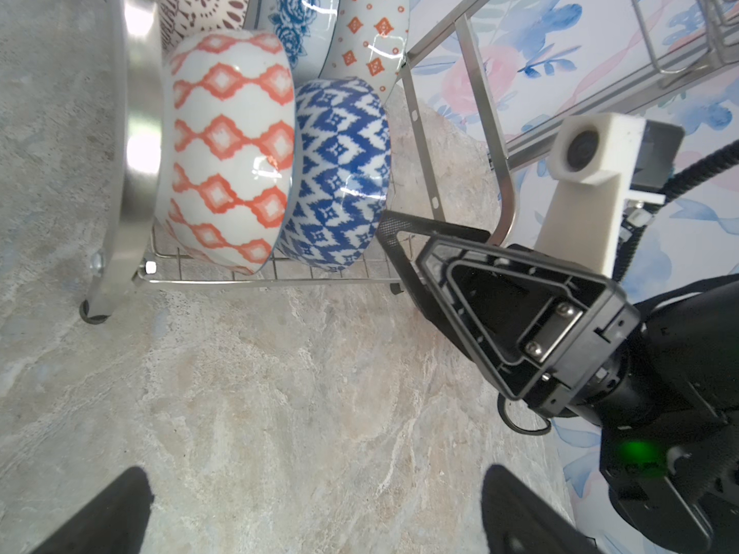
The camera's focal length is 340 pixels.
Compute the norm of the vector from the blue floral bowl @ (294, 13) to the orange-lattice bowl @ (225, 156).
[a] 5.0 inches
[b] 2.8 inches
[a]
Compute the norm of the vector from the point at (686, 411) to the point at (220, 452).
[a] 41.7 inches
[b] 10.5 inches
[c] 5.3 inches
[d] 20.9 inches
[b]
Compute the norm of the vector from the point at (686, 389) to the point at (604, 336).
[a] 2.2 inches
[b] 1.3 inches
[a]
